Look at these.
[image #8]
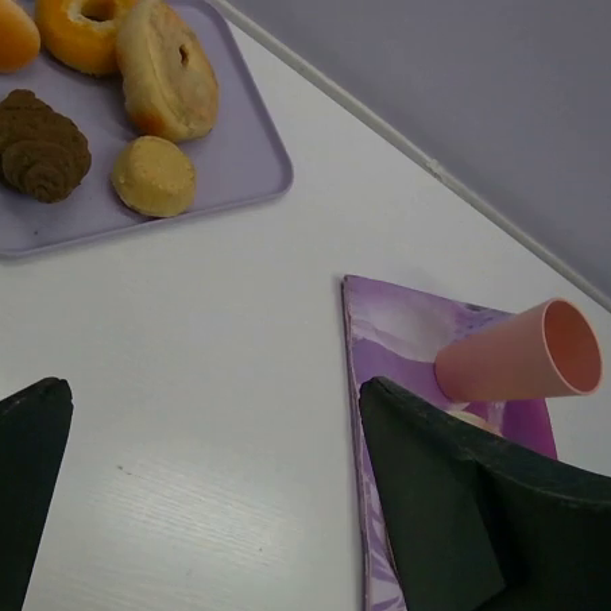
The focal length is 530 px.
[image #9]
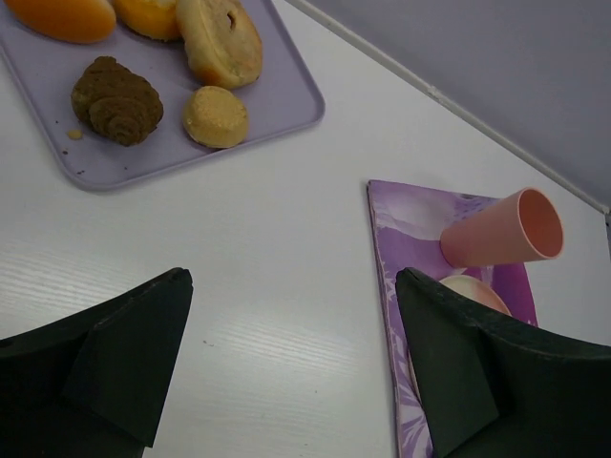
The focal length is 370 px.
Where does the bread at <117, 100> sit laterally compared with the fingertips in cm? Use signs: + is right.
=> -14.9
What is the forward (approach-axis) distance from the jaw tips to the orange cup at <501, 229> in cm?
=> 18.9
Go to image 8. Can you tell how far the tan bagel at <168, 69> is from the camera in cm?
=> 39.6
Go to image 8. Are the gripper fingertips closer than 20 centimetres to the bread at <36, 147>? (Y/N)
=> N.
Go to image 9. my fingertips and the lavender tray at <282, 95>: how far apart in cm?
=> 35.7
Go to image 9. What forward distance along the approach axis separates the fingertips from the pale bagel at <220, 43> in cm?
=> 29.1
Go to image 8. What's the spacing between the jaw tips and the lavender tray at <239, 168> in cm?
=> 37.5
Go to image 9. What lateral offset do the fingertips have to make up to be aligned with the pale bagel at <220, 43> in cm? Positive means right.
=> -7.9
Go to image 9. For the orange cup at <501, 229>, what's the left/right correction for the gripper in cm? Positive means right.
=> 22.8
